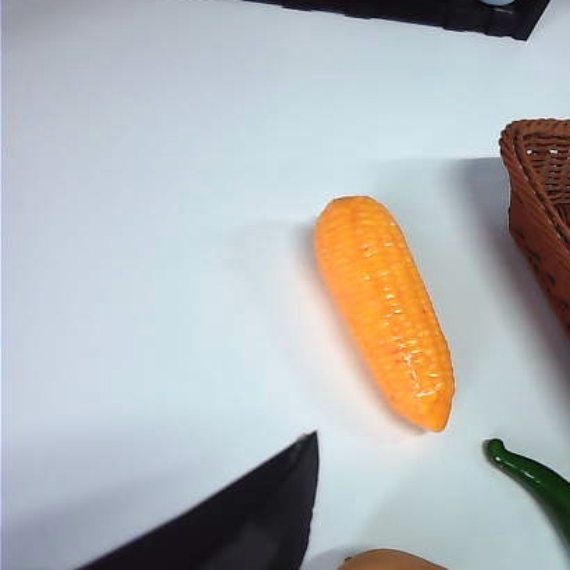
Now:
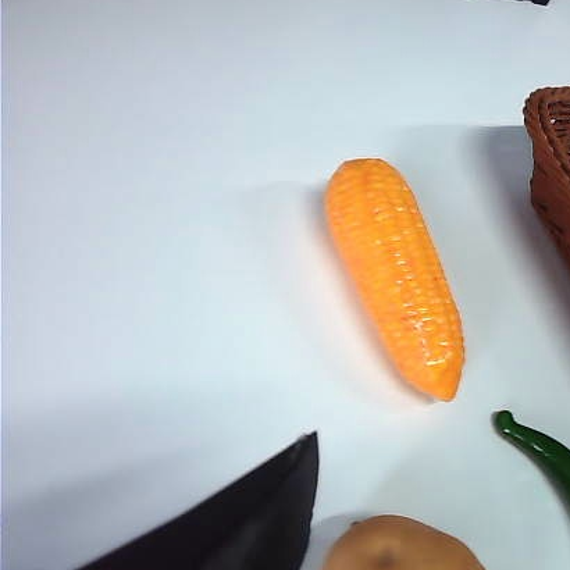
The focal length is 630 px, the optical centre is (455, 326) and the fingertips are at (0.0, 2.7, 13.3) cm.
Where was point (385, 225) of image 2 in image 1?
[374, 261]
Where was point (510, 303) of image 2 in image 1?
[491, 330]
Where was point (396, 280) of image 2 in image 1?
[386, 314]
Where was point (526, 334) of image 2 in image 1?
[512, 362]
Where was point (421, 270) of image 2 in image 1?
[409, 303]
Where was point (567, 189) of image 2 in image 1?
[543, 217]
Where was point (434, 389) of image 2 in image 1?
[425, 421]
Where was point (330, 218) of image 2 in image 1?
[319, 255]
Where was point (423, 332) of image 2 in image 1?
[412, 365]
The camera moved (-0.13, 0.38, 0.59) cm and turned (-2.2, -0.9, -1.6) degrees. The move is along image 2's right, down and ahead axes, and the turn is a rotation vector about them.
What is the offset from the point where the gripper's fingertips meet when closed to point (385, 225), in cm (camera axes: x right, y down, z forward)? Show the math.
Same point in image 1: (374, 261)
Lens distortion: small
With the camera's turn undone = (374, 261) rotated by (2.2, 0.9, 1.6) degrees = (386, 234)
Disparity in y = 234 - 225 = 9 px, too small to triangulate
Depth by eye ≈ 31.3 cm
Right of the camera = (x - centre x) × depth / focal length = (385 - 455) × 31.3 / 630 = -3.5 cm
Down from the camera = (y - centre y) × depth / focal length = (225 - 326) × 31.3 / 630 = -5.0 cm
From the fingertips = (right, down, depth) - fingertips = (-3.5, -5.0, 31.3) - (0.0, 2.7, 13.3) = (-3.5, -7.7, 18.0) cm
Would closing now pinch that exact spot? no
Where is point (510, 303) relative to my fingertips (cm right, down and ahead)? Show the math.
Same point in image 1: (491, 330)
Lens distortion: small
With the camera's turn undone = (491, 330) rotated by (2.2, 0.9, 1.6) degrees = (501, 307)
Disparity in x = 501 - 510 = -9 px, too small to triangulate
Depth by eye ≈ 39.7 cm
Right of the camera = (x - centre x) × depth / focal length = (510 - 455) × 39.7 / 630 = 3.5 cm
Down from the camera = (y - centre y) × depth / focal length = (303 - 326) × 39.7 / 630 = -1.4 cm
From the fingertips = (right, down, depth) - fingertips = (3.5, -1.4, 39.7) - (0.0, 2.7, 13.3) = (3.5, -4.1, 26.4) cm
Would closing now pinch that exact spot? no
